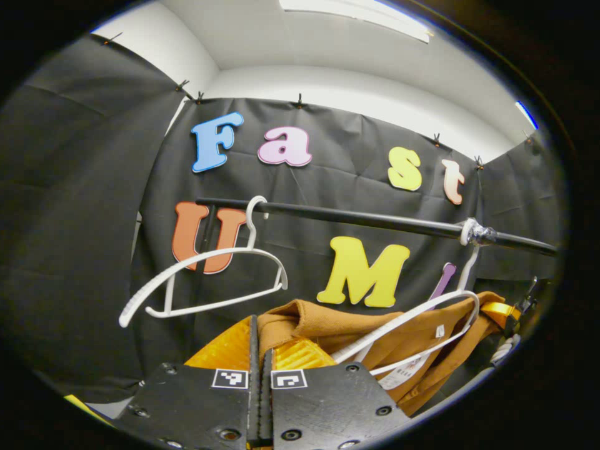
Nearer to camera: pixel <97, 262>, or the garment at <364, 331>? garment at <364, 331>
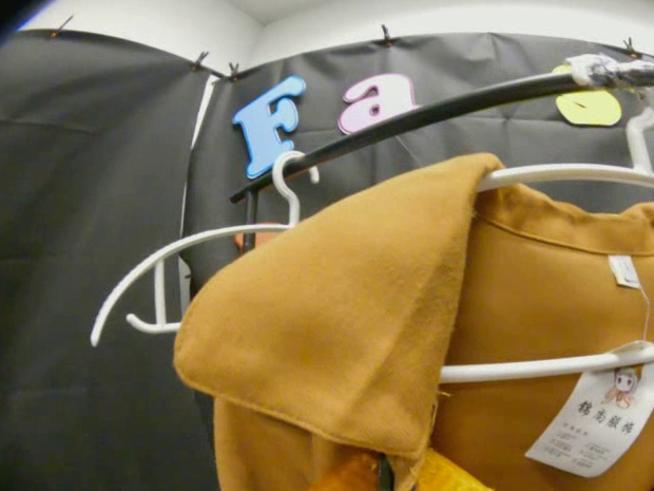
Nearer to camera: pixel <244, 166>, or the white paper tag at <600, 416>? white paper tag at <600, 416>
